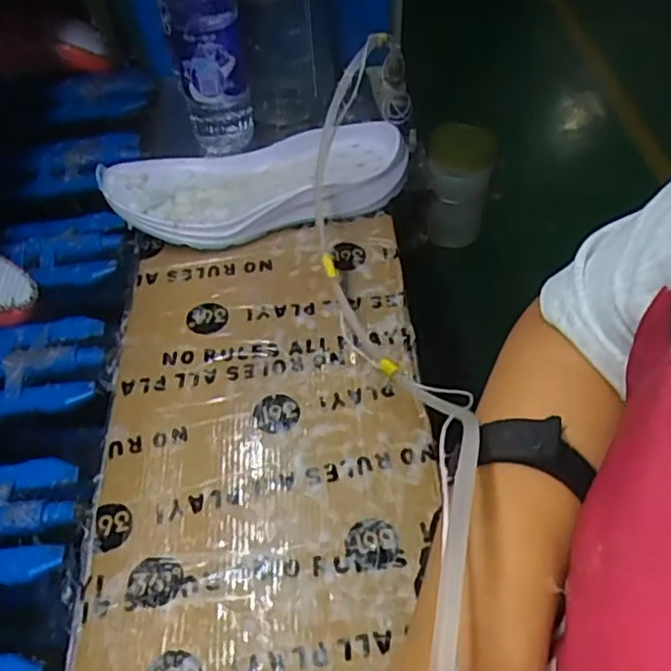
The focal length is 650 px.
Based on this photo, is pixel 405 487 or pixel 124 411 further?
pixel 124 411

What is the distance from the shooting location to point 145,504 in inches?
17.09

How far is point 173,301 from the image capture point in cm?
54.7

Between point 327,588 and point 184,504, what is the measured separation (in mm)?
111

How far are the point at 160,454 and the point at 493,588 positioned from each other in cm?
30.0

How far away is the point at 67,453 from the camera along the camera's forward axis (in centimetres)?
74.4

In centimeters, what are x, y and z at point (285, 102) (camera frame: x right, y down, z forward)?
(-5.3, -25.0, 69.2)

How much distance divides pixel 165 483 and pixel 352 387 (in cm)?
15.0

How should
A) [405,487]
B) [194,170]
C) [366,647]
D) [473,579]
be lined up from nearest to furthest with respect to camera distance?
[473,579] → [366,647] → [405,487] → [194,170]

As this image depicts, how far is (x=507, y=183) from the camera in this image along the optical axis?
3.048 feet

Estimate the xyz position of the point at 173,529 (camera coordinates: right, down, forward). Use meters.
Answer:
(-0.106, 0.126, 0.422)

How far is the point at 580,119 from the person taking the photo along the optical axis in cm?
253.5

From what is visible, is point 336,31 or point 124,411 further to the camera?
point 336,31

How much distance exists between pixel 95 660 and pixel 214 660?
2.75 inches

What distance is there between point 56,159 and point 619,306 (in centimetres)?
66.6

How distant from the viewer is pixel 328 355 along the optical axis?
507 millimetres

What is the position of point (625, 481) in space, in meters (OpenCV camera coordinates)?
(0.088, 0.044, 0.196)

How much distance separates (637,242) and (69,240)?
54.8 centimetres

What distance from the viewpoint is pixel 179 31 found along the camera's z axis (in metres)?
0.570

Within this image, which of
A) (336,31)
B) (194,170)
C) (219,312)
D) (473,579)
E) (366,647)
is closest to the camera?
(473,579)

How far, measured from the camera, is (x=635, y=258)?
247 mm

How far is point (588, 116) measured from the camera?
260.7 cm
